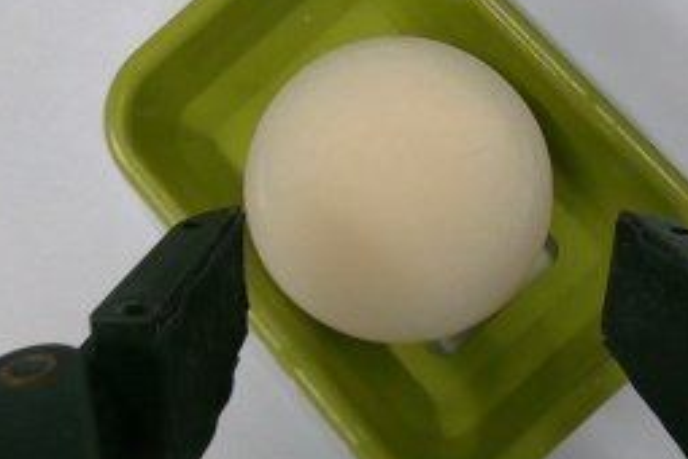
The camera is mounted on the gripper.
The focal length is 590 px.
Prompt: How far from the round cream-white soap bar @ (400, 179) is the green dish @ (451, 422) (centimetres)?
Response: 6.5 cm

Prompt: Confirm or deny: the round cream-white soap bar is wider than 10 cm. Yes or no?
Response: No

Prompt: I need to know which of the round cream-white soap bar and the green dish is farther from the camera.
Response: The green dish

